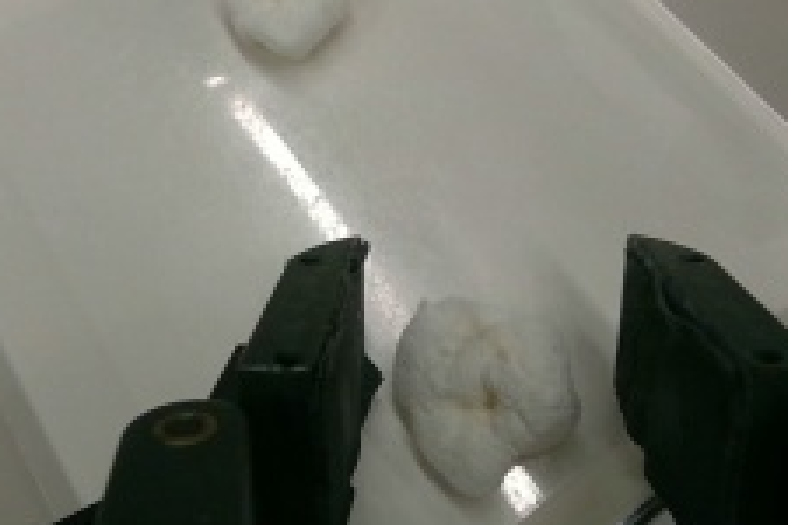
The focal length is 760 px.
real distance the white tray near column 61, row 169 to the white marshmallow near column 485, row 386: 8 cm.
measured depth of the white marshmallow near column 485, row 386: 10 cm.
